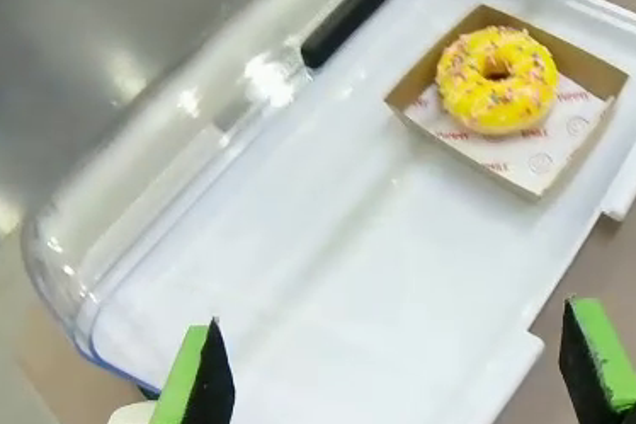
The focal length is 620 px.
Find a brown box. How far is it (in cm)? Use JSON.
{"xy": [579, 65], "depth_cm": 46.4}
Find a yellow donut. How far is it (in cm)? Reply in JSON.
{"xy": [495, 74], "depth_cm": 47.0}
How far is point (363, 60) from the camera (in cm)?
52.9
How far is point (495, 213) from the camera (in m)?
0.426
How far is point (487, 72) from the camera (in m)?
0.467
